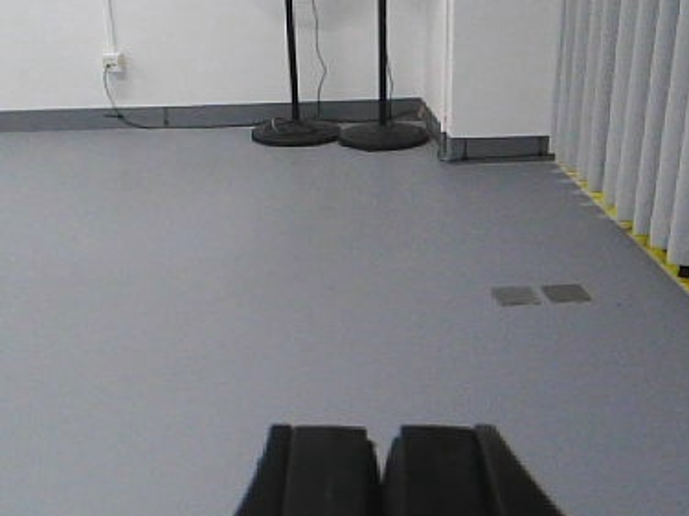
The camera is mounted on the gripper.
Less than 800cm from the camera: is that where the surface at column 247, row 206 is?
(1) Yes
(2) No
1
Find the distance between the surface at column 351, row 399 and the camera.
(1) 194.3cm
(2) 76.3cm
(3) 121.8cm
1
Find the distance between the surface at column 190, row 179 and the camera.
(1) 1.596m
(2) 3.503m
2
